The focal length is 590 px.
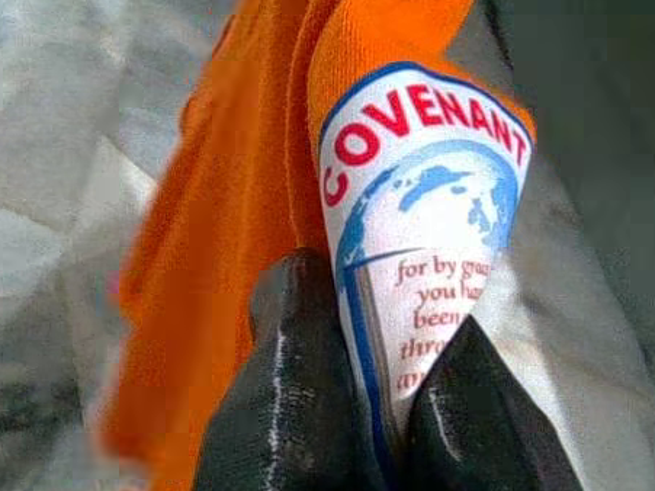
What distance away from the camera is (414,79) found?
0.248ft

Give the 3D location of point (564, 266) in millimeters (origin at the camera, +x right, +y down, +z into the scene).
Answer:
(336, 31, 854)

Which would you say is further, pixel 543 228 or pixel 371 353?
pixel 543 228

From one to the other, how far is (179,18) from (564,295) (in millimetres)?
689

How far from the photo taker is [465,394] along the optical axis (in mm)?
61

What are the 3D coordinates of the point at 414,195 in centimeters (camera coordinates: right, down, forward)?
(1.0, -0.6, 6.8)

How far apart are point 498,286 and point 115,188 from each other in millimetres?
532

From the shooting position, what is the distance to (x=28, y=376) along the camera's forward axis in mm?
642

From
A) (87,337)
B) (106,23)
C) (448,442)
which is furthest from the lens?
(106,23)

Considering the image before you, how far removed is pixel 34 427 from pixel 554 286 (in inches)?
26.96

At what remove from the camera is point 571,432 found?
29.89 inches

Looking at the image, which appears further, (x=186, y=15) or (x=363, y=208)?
(x=186, y=15)

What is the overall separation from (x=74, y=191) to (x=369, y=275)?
2.499 feet

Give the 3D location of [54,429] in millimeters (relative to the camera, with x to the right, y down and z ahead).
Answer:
(-297, 199, 623)

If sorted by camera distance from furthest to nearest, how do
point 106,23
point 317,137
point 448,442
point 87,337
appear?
point 106,23, point 87,337, point 317,137, point 448,442

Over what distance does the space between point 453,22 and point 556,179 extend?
0.854 m

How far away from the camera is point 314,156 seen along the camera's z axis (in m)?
0.083

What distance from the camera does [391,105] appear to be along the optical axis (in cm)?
7.3

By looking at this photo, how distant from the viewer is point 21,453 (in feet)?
1.993

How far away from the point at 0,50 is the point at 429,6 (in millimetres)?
886

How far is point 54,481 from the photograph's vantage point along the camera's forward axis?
0.602m

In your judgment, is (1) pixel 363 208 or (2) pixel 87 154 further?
(2) pixel 87 154

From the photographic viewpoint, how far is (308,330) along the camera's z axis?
66 millimetres
